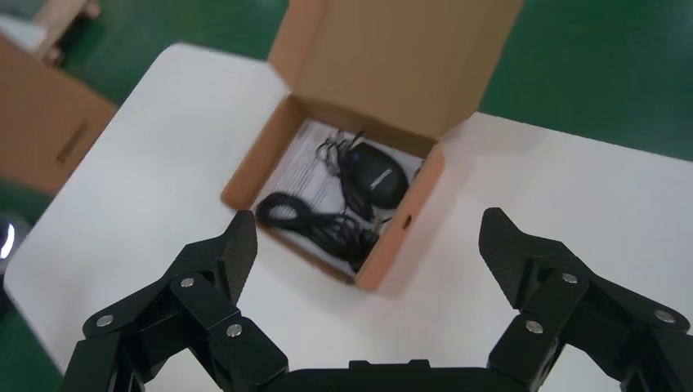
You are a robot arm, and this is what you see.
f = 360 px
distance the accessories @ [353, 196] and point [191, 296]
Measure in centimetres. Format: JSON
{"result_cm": 35.7}
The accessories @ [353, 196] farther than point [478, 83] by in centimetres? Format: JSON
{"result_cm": 6.8}
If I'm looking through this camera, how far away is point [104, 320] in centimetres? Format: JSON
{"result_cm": 8.8}
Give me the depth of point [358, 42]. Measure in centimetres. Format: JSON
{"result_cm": 45.6}
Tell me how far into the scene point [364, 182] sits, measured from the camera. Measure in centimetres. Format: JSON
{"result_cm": 43.3}
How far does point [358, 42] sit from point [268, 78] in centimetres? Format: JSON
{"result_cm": 20.9}
